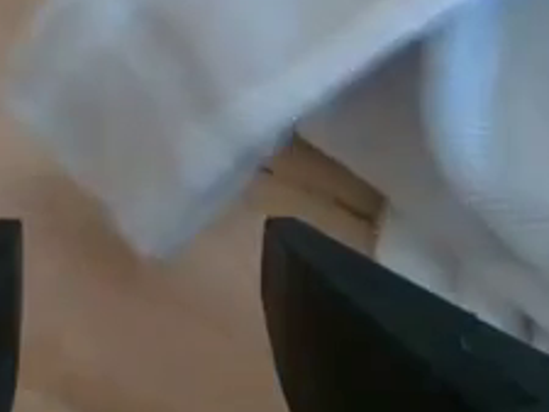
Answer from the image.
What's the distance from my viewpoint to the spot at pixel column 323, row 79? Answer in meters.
Depth: 0.132 m.

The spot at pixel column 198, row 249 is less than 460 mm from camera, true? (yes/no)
Yes

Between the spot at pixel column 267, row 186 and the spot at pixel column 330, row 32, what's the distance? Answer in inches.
The distance is about 2.6 in.

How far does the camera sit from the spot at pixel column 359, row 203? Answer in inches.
Roughly 7.9 in from the viewpoint.

